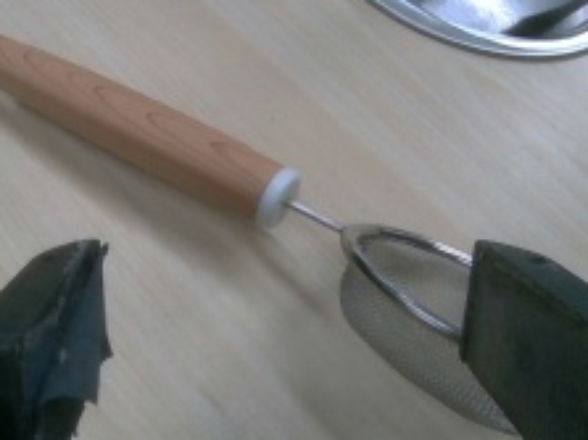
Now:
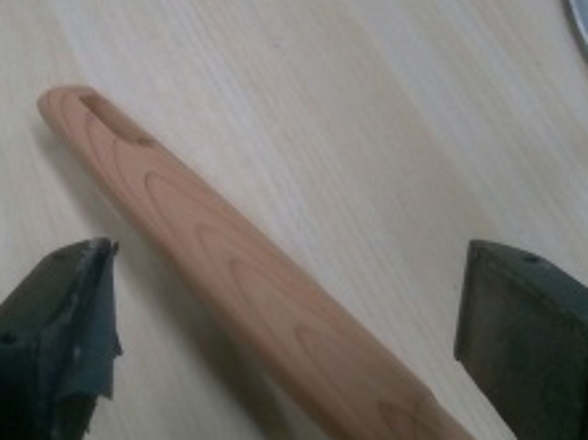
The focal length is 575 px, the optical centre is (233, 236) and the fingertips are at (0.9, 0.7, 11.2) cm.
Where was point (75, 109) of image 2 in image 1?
out of view
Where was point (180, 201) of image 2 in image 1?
[54, 63]
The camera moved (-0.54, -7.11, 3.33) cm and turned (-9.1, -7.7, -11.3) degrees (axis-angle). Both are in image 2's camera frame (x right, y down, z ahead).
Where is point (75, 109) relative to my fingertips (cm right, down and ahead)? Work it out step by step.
Match in image 1: out of view, so can't triangulate
Depth by eye ≈ 13.0 cm
Right of the camera = (x − centre x) × depth / focal length = (75 − 233) × 13.0 / 575 = -3.6 cm
Down from the camera = (y − centre y) × depth / focal length = (109 − 236) × 13.0 / 575 = -2.9 cm
From the fingertips = (right, down, depth) − fingertips = (-3.6, -2.9, 13.0) − (0.9, 0.7, 11.2) = (-4.5, -3.6, 1.8) cm
Between the fingers? no
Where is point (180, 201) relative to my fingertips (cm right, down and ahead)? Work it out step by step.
Match in image 1: (54, 63)
Lens distortion: small
Corrected for the turn = (54, 63) rotated by (9.1, 7.7, 11.3) degrees = (174, -61)
Shift in y = -61 − 201 = -262 px
Pixels from centre = -61 − 236 = -297 px
Depth = (focal length × move down − pixels from centre × move ahead) / shift = (575 × (-7.11) − (-297) × 3.33) / (-262) = (-4088.25 − (-989.01)) / (-262) = -3099.24 / (-262) = 11.8 cm
Right of the camera = (x − centre x) × depth / focal length = (180 − 233) × 11.8 / 575 = -1.1 cm
Down from the camera = (y − centre y) × depth / focal length = (201 − 236) × 11.8 / 575 = -0.7 cm
From the fingertips = (right, down, depth) − fingertips = (-1.1, -0.7, 11.8) − (0.9, 0.7, 11.2) = (-2.0, -1.4, 0.6) cm
Between the fingers? maybe
